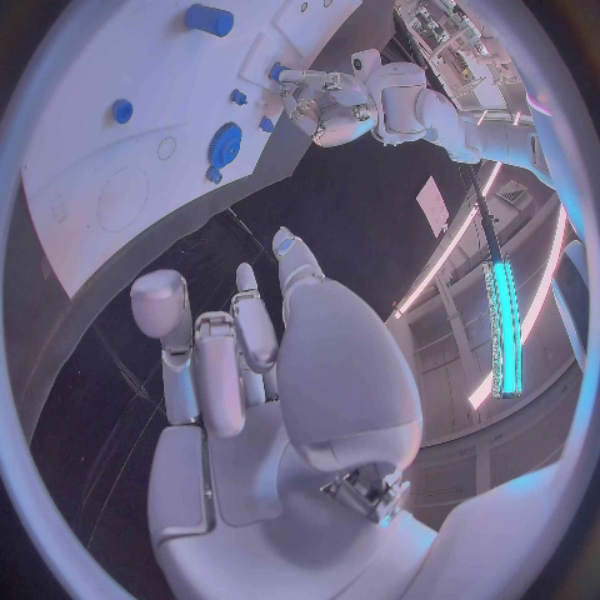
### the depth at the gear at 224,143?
Roughly 183 mm.

